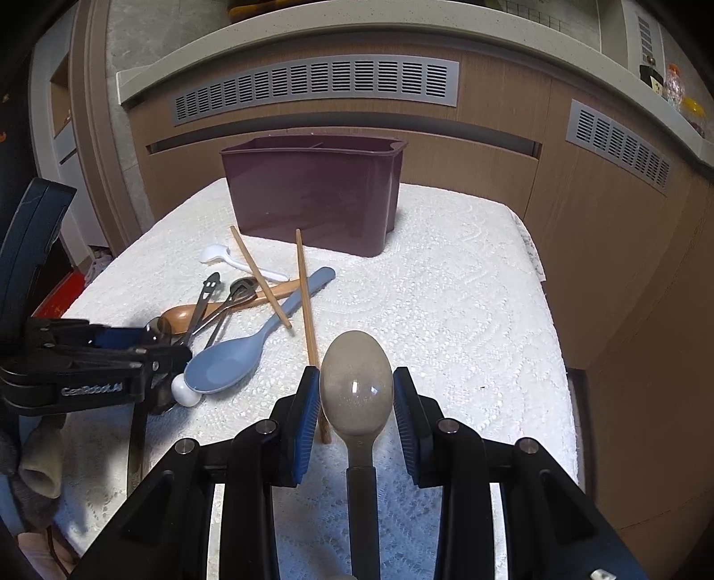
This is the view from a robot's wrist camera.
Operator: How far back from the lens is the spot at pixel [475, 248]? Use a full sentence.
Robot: The camera sees the spot at pixel [475, 248] at a depth of 28.5 cm.
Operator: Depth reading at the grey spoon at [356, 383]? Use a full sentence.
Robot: Relative to the camera, the grey spoon at [356, 383] sits at a depth of 10.8 cm.
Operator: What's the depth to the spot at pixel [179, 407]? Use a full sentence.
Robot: The scene depth at the spot at pixel [179, 407] is 14.8 cm.
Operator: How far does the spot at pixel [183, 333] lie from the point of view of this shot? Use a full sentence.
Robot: The z-distance from the camera to the spot at pixel [183, 333] is 19.2 cm.
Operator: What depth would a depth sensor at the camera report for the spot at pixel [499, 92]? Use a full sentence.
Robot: The scene depth at the spot at pixel [499, 92] is 28.3 cm.
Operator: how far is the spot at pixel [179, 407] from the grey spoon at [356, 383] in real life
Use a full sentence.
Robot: The 3D distance between the grey spoon at [356, 383] and the spot at pixel [179, 407] comes to 13.2 cm.
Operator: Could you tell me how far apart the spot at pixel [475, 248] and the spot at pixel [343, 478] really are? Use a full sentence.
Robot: distance from the spot at pixel [475, 248] to the spot at pixel [343, 478] is roughly 26.3 cm
